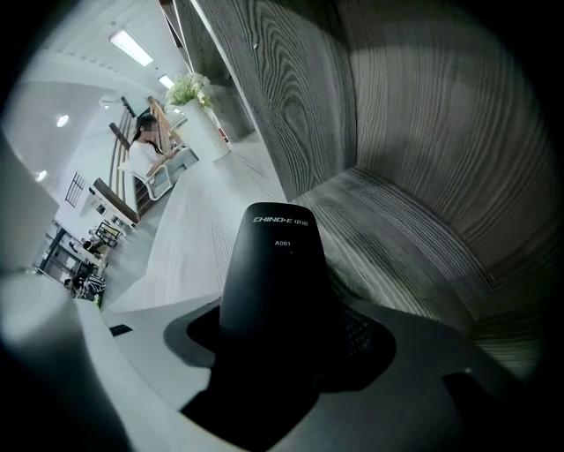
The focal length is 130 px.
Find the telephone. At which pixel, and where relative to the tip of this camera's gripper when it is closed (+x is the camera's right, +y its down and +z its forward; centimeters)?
(271, 273), offset (0.2, -2.2, -1.7)

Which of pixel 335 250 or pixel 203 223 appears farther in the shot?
pixel 203 223

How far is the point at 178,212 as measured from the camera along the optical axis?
0.999ft

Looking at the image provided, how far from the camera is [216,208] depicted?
0.242m

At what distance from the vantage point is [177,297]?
149 mm

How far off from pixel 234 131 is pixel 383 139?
24.87 inches

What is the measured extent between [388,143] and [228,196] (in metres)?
0.273

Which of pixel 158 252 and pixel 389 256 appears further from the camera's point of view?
pixel 158 252

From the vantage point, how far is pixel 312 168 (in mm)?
161

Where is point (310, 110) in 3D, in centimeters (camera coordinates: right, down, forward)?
(3.3, -12.3, 11.1)

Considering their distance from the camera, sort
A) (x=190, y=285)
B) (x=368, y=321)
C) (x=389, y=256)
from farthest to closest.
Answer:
(x=190, y=285) > (x=389, y=256) > (x=368, y=321)

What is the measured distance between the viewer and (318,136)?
0.134 m

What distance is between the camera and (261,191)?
225 mm

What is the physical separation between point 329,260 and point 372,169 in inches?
6.09

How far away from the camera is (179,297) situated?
0.148m

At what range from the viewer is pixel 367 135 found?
138mm

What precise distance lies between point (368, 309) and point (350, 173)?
0.180 meters

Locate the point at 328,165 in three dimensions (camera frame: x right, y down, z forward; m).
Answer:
(0.067, -0.086, 0.168)
